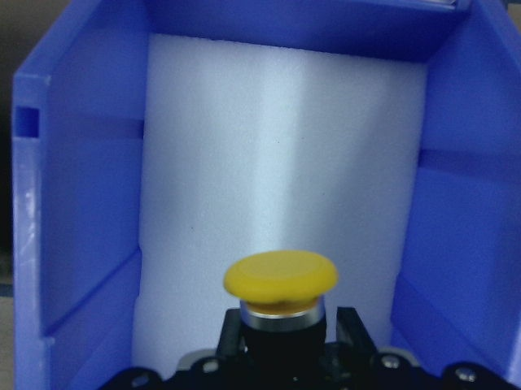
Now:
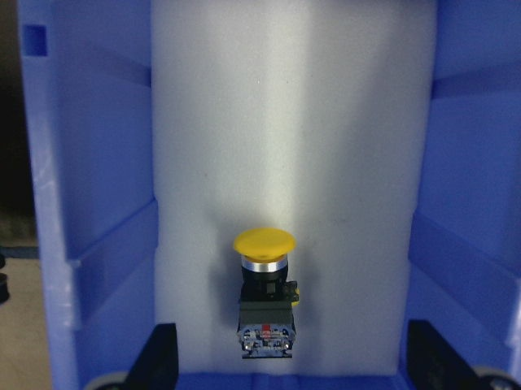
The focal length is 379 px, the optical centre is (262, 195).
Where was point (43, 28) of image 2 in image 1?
[36, 110]
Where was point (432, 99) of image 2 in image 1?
[419, 167]
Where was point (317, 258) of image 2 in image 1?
hidden
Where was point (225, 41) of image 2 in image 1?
[219, 99]
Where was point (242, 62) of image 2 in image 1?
[235, 120]
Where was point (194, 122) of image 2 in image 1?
[184, 175]
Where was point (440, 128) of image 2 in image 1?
[425, 198]
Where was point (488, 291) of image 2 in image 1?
hidden
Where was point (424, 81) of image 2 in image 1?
[412, 149]
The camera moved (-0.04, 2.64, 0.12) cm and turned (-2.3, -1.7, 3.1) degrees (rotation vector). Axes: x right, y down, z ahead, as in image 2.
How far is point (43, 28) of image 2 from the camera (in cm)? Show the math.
Same point in image 1: (36, 110)
Lens distortion: small
Corrected for the turn = (36, 110) rotated by (2.3, 1.7, -3.1) degrees = (44, 107)
Shift in y = 107 − 28 = 79 px
Pixels from centre = 107 − 195 = -88 px
Depth = (focal length × move down − pixels from centre × move ahead) ÷ shift = (379 × 2.64 − (-88) × 0.12) ÷ 79 = (1000.56 − (-10.56)) ÷ 79 = 1011.12 ÷ 79 = 12.8 cm
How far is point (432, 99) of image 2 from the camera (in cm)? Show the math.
Same point in image 1: (419, 167)
Lens distortion: small
Corrected for the turn = (419, 167) rotated by (2.3, 1.7, -3.1) degrees = (431, 142)
Shift in y = 142 − 99 = 43 px
Pixels from centre = 142 − 195 = -53 px
Depth = (focal length × move down − pixels from centre × move ahead) ÷ shift = (379 × 2.64 − (-53) × 0.12) ÷ 43 = (1000.56 − (-6.36)) ÷ 43 = 1006.92 ÷ 43 = 23.4 cm
